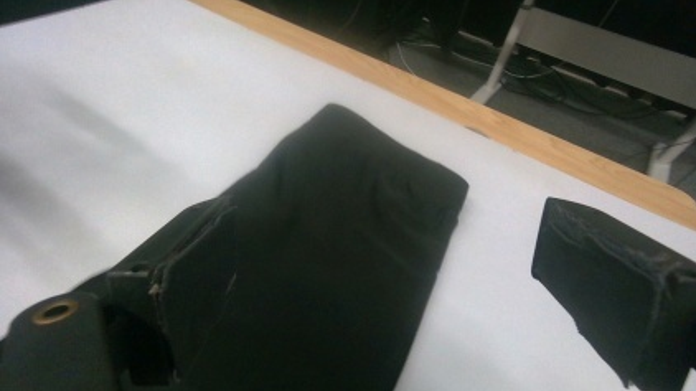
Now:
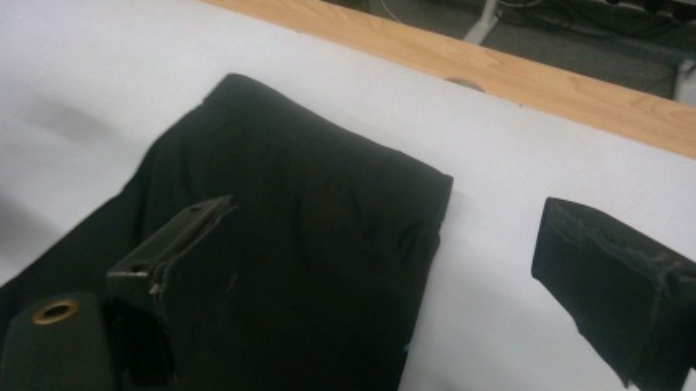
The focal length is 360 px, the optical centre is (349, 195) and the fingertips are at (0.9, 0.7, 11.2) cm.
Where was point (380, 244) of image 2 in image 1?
[425, 216]
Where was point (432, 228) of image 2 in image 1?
[455, 210]
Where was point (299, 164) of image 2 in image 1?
[375, 164]
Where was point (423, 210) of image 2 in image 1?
[450, 197]
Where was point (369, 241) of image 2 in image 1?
[418, 213]
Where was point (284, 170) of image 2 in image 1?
[366, 167]
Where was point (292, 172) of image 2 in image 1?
[371, 168]
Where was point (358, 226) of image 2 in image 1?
[411, 203]
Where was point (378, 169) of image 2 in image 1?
[425, 169]
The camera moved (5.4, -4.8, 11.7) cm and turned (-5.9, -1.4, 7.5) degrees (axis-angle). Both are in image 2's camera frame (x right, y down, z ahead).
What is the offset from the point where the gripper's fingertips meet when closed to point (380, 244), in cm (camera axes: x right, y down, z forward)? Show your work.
Match in image 1: (425, 216)
Lens distortion: small
Corrected for the turn = (425, 216) rotated by (5.9, 1.4, -7.5) degrees = (434, 168)
Shift in y = 168 - 244 = -76 px
Pixels from centre = 168 - 195 = -27 px
Depth = (focal length · move down - pixels from centre · move ahead) / shift = (360 · (-4.8) - (-27) · 11.7) / (-76) = (-1728 - (-315.9)) / (-76) = -1412.1 / (-76) = 18.6 cm
Right of the camera = (x - centre x) · depth / focal length = (380 - 349) · 18.6 / 360 = 1.6 cm
Down from the camera = (y - centre y) · depth / focal length = (244 - 195) · 18.6 / 360 = 2.5 cm
Offset = (right, down, depth) - fingertips = (1.6, 2.5, 18.6) - (0.9, 0.7, 11.2) = (0.7, 1.8, 7.4) cm
Is that point where the fingertips would close? no
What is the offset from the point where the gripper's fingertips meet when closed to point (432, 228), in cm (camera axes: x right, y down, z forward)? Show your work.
Match in image 1: (455, 210)
Lens distortion: small
Corrected for the turn = (455, 210) rotated by (5.9, 1.4, -7.5) degrees = (464, 158)
Shift in y = 158 - 228 = -70 px
Pixels from centre = 158 - 195 = -37 px
Depth = (focal length · move down - pixels from centre · move ahead) / shift = (360 · (-4.8) - (-37) · 11.7) / (-70) = (-1728 - (-432.9)) / (-70) = -1295.1 / (-70) = 18.5 cm
Right of the camera = (x - centre x) · depth / focal length = (432 - 349) · 18.5 / 360 = 4.3 cm
Down from the camera = (y - centre y) · depth / focal length = (228 - 195) · 18.5 / 360 = 1.7 cm
Offset = (right, down, depth) - fingertips = (4.3, 1.7, 18.5) - (0.9, 0.7, 11.2) = (3.4, 1.0, 7.3) cm
Is that point where the fingertips would close? no
